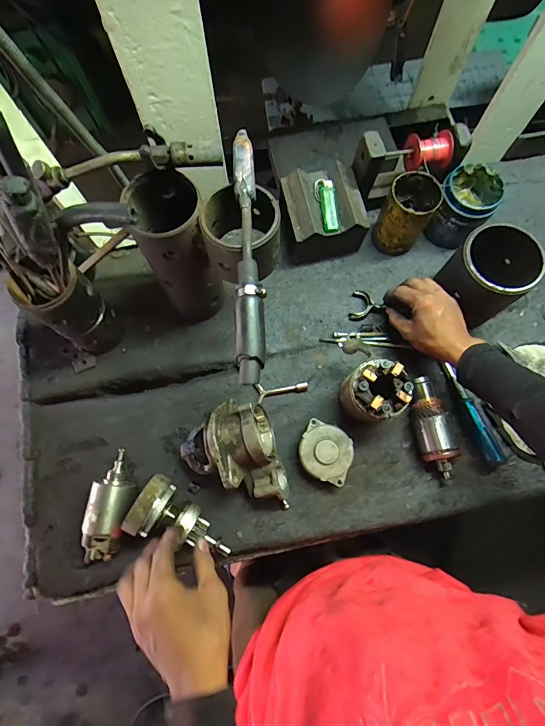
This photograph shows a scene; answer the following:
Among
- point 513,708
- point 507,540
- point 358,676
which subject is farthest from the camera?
point 507,540

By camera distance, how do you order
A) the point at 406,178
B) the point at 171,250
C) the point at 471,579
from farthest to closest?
the point at 471,579 > the point at 406,178 > the point at 171,250

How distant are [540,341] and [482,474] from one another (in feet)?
0.814

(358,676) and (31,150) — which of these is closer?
(358,676)

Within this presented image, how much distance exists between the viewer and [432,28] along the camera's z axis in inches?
34.57

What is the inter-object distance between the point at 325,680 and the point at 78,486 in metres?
0.420

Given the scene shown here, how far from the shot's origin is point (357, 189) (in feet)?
1.924

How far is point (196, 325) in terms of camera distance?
0.603 meters

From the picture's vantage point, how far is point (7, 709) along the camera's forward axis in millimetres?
1201

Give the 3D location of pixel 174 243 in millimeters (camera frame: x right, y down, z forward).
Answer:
(-110, -134, 413)

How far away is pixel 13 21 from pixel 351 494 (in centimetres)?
183.5

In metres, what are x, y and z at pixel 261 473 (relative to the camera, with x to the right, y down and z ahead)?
(-0.015, 0.154, 0.512)

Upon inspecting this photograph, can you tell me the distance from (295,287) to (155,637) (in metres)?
0.503

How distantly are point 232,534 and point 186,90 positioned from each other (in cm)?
68.7

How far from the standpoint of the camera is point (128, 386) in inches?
24.06

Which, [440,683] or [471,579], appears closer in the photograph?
[440,683]

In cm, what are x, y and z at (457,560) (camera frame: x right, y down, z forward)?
(69.6, 74.2, 137.6)

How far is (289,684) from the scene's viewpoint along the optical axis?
405mm

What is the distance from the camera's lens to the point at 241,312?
1.179ft

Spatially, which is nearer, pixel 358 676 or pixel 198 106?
pixel 358 676

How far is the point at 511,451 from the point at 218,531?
1.490ft

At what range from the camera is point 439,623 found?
0.338 metres

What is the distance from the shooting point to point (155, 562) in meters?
0.372
